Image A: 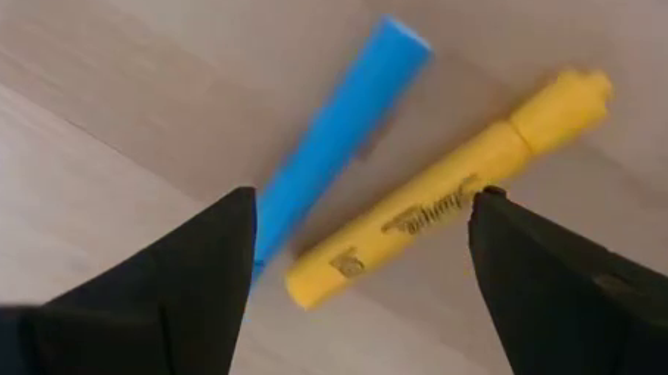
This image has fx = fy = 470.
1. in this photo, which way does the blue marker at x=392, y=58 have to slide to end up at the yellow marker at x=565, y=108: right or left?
Right.
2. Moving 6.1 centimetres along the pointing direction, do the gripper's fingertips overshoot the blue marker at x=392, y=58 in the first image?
Yes.
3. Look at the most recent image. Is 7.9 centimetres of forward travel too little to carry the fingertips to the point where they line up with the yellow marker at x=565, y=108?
No.
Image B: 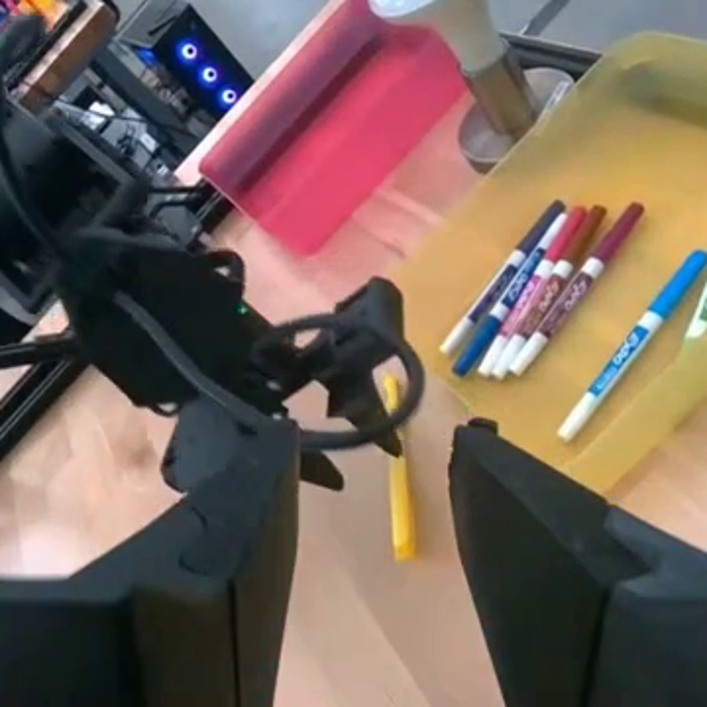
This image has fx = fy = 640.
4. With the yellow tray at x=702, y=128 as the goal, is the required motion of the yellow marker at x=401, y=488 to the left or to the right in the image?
Right.
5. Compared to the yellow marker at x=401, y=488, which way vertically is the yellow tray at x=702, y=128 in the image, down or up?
Up.
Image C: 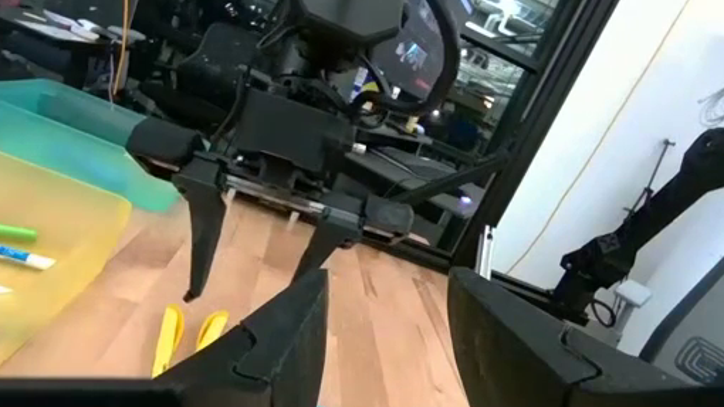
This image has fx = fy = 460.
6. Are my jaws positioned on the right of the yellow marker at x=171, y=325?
Yes.
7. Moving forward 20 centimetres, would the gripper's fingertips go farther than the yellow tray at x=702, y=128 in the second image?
No.
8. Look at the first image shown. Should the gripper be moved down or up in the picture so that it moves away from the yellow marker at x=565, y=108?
Down.
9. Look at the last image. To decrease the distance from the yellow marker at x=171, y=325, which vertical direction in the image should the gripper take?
Down.
